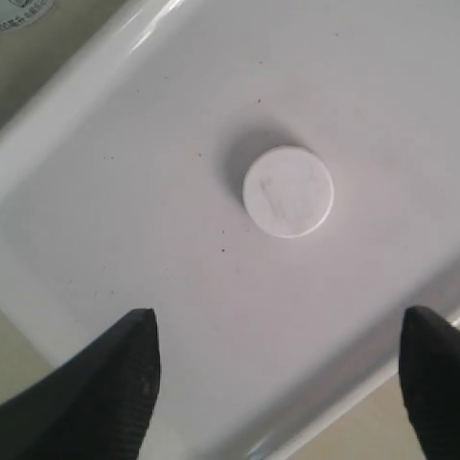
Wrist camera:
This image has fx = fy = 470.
<question>Estimate how far the white bottle cap at (289, 191) lies from the white tray at (431, 115) in the physical scene. Measure in cm. Number only.</question>
<answer>7.0</answer>
<question>Planning a pinch grasp: is the white bottle cap at (289, 191) narrower than the 2 centimetres finger gap? Write 1 for yes and 0 for no.</question>
<answer>0</answer>
<question>What's the range from the camera to the white bottle cap at (289, 191)? Measure in cm. Number only.</question>
<answer>20.6</answer>
<question>Camera-to-white tray at (431, 115) range? Measure in cm. Number only.</question>
<answer>20.7</answer>
